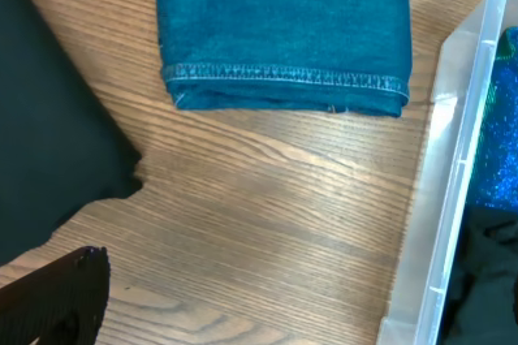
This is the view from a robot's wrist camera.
sideways move to the black cloth near (x=12, y=146)	Left: 0.235 m
the black cloth near (x=12, y=146) ahead of fingertips along the gripper's axis	0.217 m
